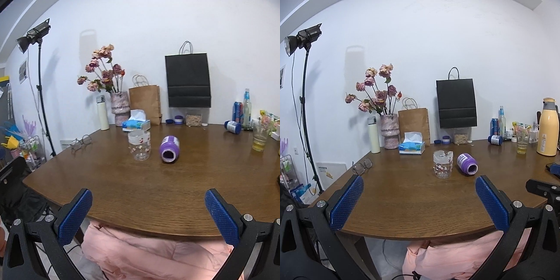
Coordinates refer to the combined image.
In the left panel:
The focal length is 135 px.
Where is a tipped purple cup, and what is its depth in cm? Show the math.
Position in the image: (169, 148)
Endpoints: (159, 149), (179, 149)
Apparent size = 179 - 159 = 20 px
Actual size ≈ 6.4 cm
Depth = focal length · actual size / apparent size = 135 · 6.4 / 20 = 43.2 cm
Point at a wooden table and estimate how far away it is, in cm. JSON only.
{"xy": [151, 189], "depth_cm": 31.9}
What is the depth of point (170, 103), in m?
0.763
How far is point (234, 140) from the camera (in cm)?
55.3
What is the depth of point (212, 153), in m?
0.458
